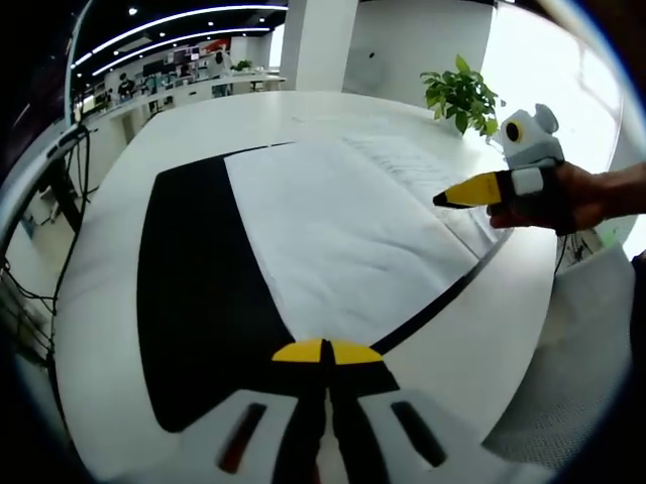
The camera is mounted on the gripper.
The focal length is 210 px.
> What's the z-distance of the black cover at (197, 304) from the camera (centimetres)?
About 12.5 cm from the camera.
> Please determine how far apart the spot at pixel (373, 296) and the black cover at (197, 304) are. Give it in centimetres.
I'd say 12.6 cm.
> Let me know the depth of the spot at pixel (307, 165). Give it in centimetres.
I'd say 26.3 cm.
